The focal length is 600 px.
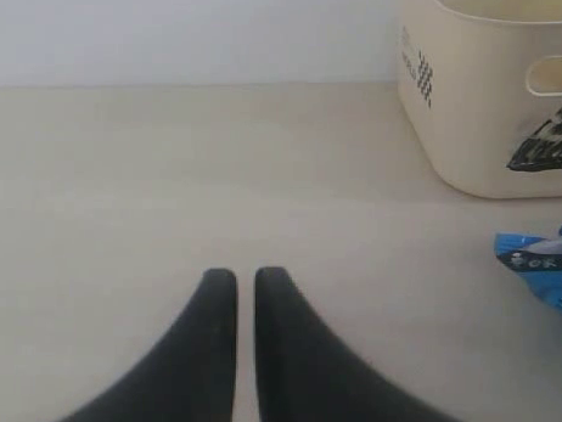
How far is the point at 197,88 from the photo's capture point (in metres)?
0.67

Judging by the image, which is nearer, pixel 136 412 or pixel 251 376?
pixel 136 412

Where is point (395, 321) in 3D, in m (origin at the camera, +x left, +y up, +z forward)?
(-0.067, -0.065, 0.365)

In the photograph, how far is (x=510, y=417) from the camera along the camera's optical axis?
1.021 ft

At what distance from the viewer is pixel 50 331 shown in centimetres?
36.3

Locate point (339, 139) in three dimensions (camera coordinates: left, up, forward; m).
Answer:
(-0.054, 0.066, 0.554)

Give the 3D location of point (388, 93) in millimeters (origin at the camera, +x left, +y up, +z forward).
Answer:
(-114, 125, 634)

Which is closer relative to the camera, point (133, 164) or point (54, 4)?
point (133, 164)

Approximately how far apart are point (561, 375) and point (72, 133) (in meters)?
0.46

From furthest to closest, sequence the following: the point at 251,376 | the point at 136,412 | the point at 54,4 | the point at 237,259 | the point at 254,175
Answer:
1. the point at 54,4
2. the point at 254,175
3. the point at 237,259
4. the point at 251,376
5. the point at 136,412

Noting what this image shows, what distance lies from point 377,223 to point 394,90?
0.24 m

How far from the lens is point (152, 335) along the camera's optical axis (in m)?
0.36

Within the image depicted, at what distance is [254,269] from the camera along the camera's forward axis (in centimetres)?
40.5

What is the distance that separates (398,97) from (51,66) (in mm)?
387

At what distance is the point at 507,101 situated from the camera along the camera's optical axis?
403mm

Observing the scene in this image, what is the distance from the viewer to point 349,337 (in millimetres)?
355

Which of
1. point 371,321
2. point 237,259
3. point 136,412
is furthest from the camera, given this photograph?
point 237,259

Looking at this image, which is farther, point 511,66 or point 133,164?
point 133,164

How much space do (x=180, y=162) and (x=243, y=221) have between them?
0.363ft

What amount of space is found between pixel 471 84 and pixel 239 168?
202 mm

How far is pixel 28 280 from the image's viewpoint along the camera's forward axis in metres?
0.40

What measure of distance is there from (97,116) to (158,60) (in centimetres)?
9.8

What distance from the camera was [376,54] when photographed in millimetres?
640
